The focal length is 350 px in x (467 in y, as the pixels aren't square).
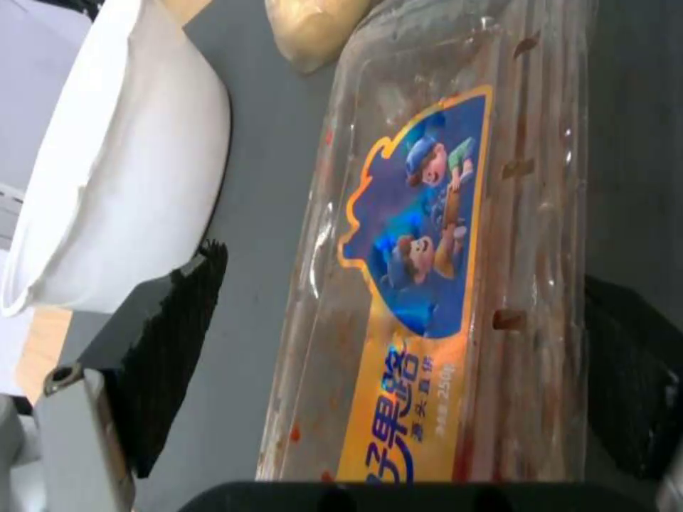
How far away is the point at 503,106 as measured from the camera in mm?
112

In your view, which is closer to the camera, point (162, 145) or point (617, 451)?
point (617, 451)

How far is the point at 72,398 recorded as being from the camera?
65 mm

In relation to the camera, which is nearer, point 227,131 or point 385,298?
point 385,298

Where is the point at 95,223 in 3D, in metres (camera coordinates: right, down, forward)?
(-0.154, -0.016, 0.214)

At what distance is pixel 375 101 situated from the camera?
5.91 inches

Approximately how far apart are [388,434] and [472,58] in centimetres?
10.3

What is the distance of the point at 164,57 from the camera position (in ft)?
0.780

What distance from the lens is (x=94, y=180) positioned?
20.3 centimetres

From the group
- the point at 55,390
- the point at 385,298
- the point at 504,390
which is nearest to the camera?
the point at 55,390

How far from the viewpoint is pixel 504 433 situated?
9.1 cm

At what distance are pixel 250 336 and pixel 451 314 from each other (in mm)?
154

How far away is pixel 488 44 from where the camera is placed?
4.83 inches

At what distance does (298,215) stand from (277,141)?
0.193 feet

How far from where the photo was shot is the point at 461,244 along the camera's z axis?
106 millimetres

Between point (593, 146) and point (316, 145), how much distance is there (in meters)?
0.150

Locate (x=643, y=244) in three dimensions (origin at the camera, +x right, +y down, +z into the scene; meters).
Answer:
(0.098, -0.003, 0.111)

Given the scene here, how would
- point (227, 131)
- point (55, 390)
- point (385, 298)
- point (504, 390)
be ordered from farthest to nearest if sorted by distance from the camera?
point (227, 131), point (385, 298), point (504, 390), point (55, 390)

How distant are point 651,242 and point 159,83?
0.266 meters

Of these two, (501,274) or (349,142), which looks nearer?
(501,274)

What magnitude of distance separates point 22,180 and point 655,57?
1.165 metres

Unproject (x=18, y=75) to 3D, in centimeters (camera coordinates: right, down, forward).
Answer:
(-81.0, -34.3, 86.0)

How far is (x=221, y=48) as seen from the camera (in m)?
0.361
